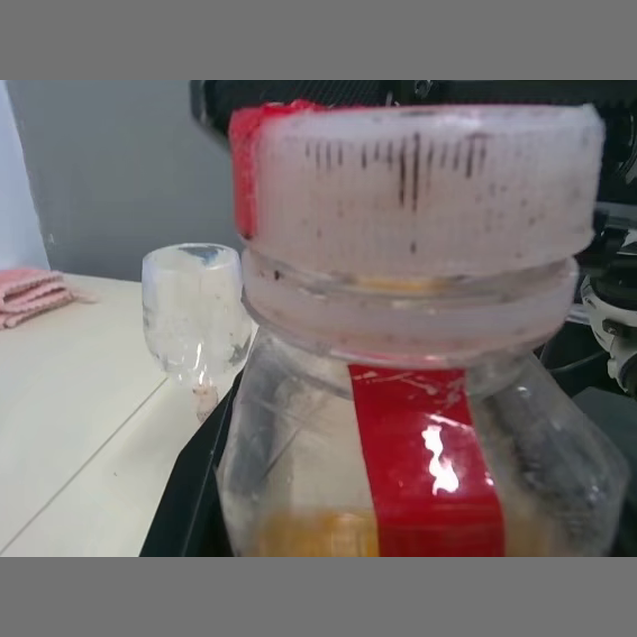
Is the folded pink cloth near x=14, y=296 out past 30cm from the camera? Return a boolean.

True

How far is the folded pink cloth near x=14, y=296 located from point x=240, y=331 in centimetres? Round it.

45cm

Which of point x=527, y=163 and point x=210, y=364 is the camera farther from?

Point x=210, y=364

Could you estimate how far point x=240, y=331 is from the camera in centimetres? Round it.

29cm

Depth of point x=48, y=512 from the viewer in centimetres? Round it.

31cm

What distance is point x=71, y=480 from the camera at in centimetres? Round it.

33cm

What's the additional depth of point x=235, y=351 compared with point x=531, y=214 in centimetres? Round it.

24cm

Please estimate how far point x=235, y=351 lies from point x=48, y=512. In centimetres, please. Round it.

18cm

